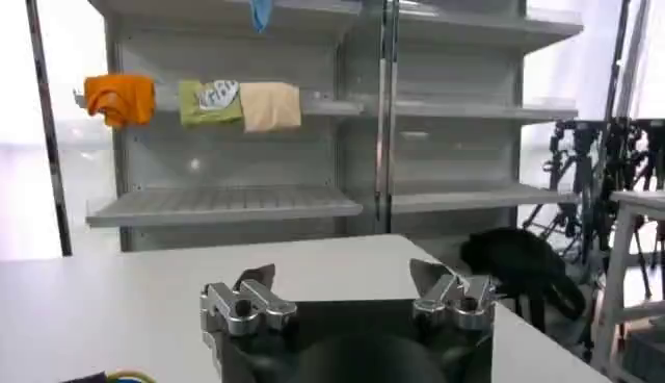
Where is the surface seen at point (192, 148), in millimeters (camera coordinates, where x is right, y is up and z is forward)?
(-614, 212, 1464)

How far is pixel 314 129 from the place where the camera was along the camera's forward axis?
1572mm

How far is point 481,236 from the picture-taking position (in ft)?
5.268

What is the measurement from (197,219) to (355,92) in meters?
0.774

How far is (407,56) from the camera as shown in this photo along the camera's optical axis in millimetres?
1579

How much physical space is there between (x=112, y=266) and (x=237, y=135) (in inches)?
40.49

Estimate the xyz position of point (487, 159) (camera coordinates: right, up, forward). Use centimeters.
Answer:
(80.4, 20.3, 182.4)

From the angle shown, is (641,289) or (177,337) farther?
(641,289)

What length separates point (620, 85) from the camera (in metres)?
1.716

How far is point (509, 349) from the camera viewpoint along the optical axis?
1.170 ft

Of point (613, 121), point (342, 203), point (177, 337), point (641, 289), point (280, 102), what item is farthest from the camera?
point (641, 289)

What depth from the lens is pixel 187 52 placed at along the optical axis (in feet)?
4.647

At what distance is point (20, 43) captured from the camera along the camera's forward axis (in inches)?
57.34

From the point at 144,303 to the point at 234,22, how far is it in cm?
120.7

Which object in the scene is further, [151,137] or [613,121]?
[613,121]

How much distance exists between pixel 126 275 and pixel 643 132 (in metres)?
2.310

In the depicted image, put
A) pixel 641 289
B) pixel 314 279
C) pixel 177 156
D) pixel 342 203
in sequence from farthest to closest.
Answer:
pixel 641 289 > pixel 177 156 > pixel 342 203 > pixel 314 279

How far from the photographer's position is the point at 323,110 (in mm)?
1203

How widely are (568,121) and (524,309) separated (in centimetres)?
106.5

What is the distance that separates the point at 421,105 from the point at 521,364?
1099 millimetres

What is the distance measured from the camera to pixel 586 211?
1708 millimetres

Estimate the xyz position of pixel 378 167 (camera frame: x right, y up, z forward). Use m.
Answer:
(0.143, 0.105, 1.168)

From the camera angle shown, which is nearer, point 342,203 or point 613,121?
point 342,203
